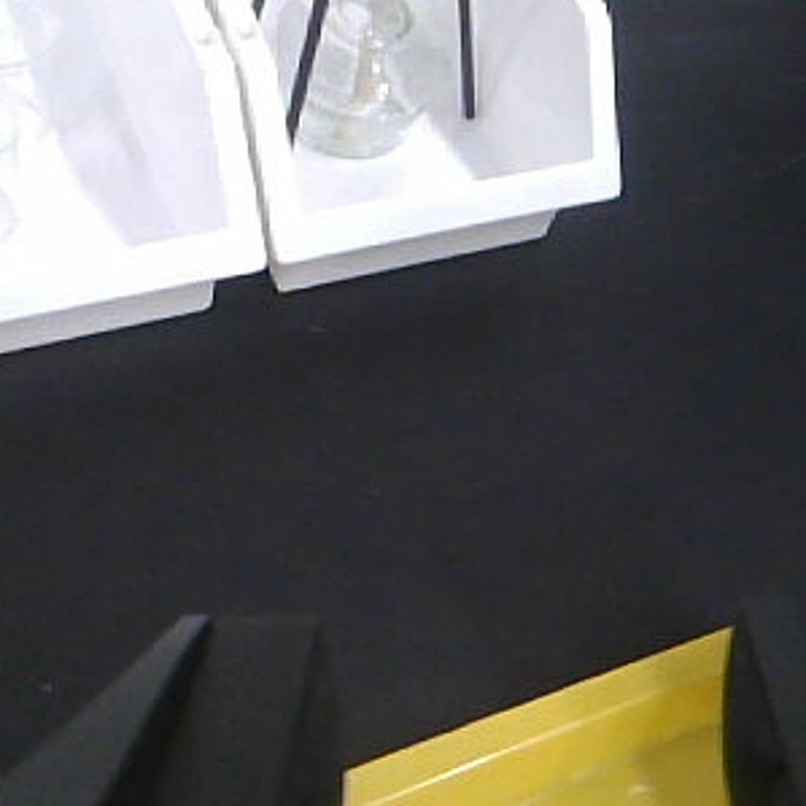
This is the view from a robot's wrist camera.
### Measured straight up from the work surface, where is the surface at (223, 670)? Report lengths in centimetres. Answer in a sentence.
Its height is 35.4 cm.

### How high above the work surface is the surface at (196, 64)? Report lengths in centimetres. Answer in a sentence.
It's 10.8 cm up.

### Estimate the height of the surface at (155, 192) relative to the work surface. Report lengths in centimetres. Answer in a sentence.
Its height is 1.5 cm.

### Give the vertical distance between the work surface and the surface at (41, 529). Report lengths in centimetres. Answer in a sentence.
Its height is 0.0 cm.

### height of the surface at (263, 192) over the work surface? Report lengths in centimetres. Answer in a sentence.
Its height is 7.3 cm.

